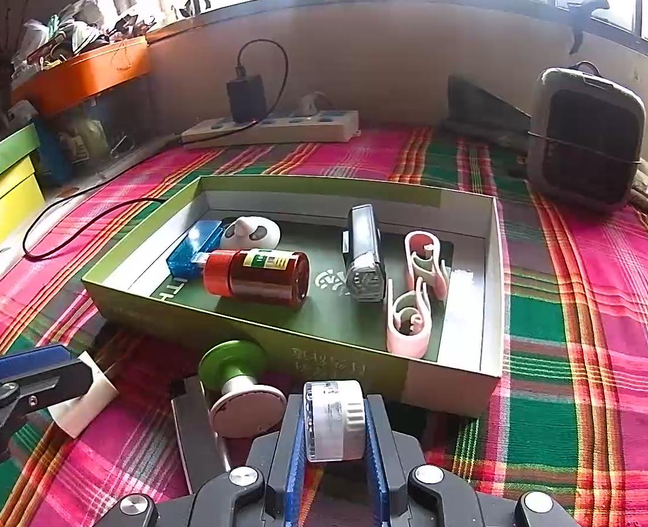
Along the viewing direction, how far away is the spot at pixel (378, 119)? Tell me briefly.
The camera sees the spot at pixel (378, 119) at a depth of 51.9 cm.
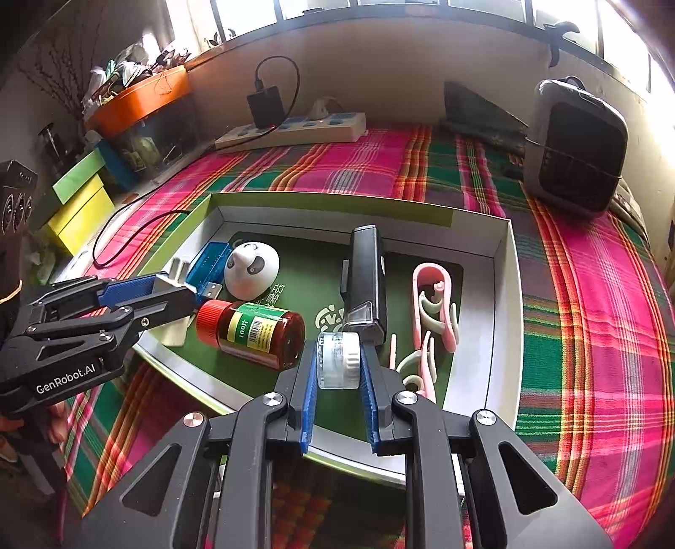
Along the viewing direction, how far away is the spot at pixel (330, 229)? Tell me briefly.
The camera sees the spot at pixel (330, 229) at a depth of 19.2 cm.
